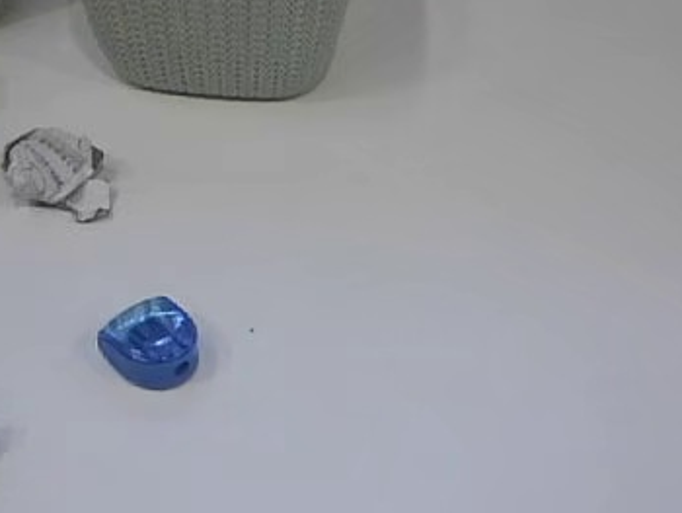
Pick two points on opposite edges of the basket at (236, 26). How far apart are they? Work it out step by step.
Physical size ≈ 13.2 cm
Edge pixels: (92, 26), (340, 26)
Apparent size = 340 - 92 = 248 px
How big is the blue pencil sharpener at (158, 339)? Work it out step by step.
Physical size ≈ 3.9 cm
Edge pixels: (122, 376), (186, 313)
Apparent size = √((186 - 122)² + (376 - 313)²) = 90 px
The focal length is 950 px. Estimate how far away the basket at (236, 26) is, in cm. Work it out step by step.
Distance = focal length × physical size / apparent size = 950 × 13.2 / 248 = 50.6 cm
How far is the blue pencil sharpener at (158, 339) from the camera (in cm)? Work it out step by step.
Distance = focal length × physical size / apparent size = 950 × 3.9 / 90 = 41.2 cm
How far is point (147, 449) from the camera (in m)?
0.39
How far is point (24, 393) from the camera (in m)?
0.40
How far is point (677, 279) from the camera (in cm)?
48.0
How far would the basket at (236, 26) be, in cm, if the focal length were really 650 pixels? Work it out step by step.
Distance = focal length × physical size / apparent size = 650 × 13.2 / 248 = 34.6 cm
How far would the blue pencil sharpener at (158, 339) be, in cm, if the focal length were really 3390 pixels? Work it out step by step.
Distance = focal length × physical size / apparent size = 3390 × 3.9 / 90 = 146.9 cm
